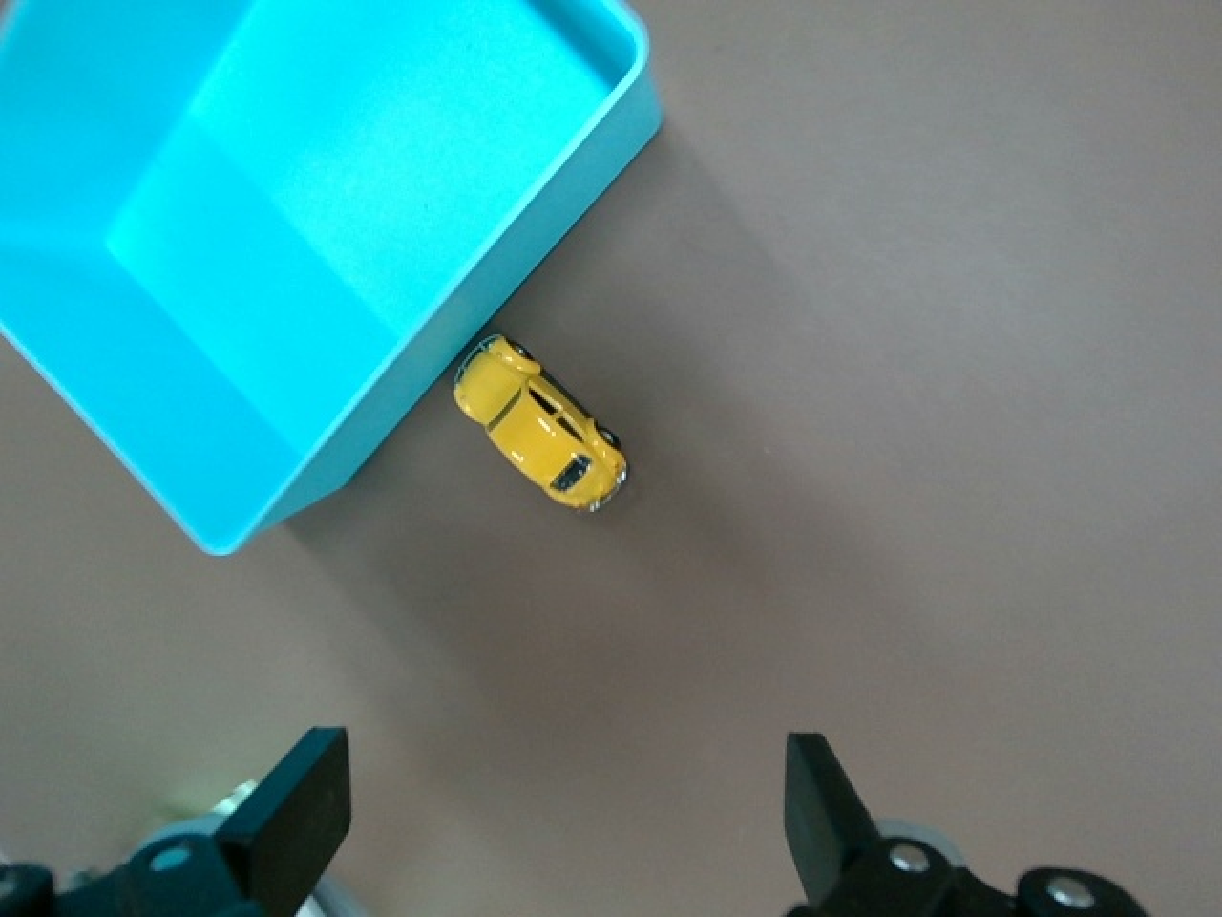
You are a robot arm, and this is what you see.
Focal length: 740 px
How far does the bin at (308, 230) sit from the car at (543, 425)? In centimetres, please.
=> 19.2 cm
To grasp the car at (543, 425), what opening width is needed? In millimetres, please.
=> 49 mm
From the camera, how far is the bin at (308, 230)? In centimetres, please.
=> 43.8 cm
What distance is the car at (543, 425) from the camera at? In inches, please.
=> 15.5 in
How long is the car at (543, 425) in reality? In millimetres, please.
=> 110 mm
